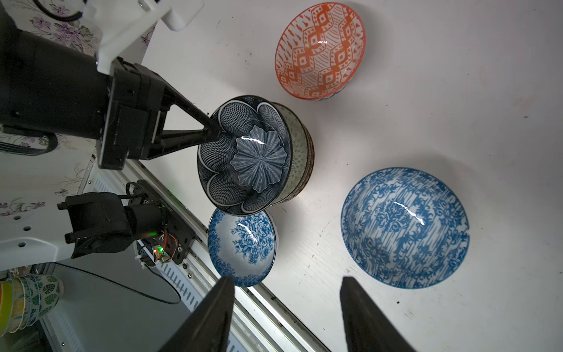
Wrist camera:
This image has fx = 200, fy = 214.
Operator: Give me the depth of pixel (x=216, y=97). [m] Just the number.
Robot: 0.382
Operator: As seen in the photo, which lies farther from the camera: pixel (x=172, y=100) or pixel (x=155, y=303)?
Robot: pixel (x=155, y=303)
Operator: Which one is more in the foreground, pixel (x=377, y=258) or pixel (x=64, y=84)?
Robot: pixel (x=64, y=84)
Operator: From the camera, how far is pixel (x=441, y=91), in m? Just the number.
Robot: 0.245
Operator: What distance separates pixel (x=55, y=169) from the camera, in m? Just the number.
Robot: 0.497
